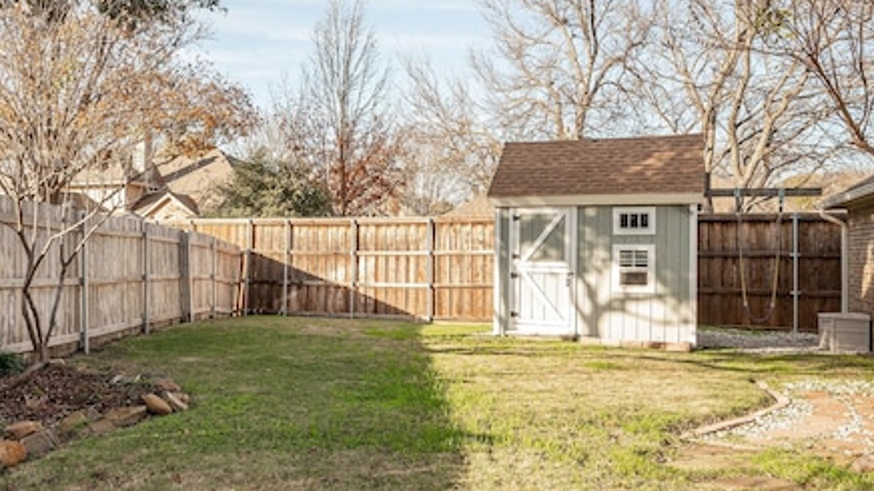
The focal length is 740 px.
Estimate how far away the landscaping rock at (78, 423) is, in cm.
517.2
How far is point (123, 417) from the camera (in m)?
5.457
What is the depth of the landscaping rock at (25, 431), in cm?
469.9
